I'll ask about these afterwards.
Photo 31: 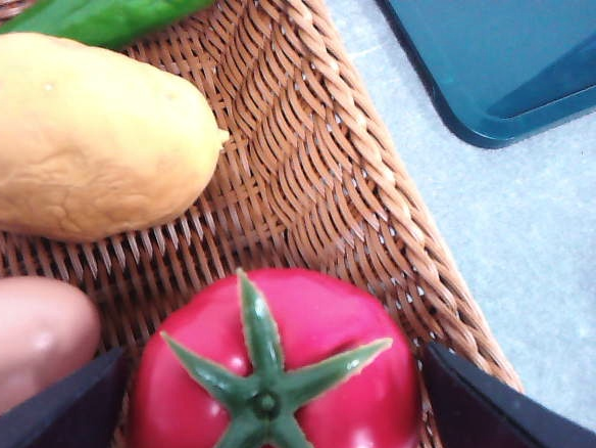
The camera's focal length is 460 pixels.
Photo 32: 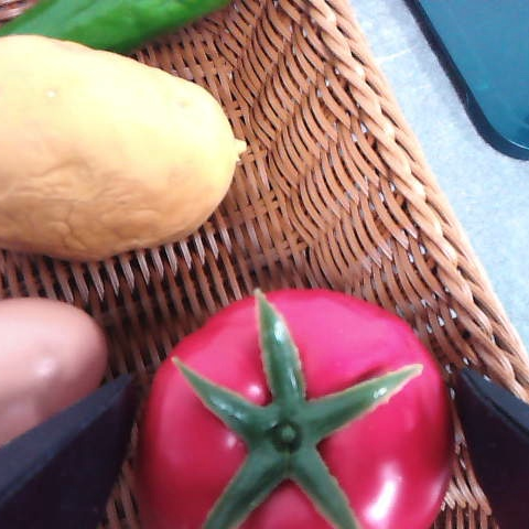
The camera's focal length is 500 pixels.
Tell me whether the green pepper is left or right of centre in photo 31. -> left
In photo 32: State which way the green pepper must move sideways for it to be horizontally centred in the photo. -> right
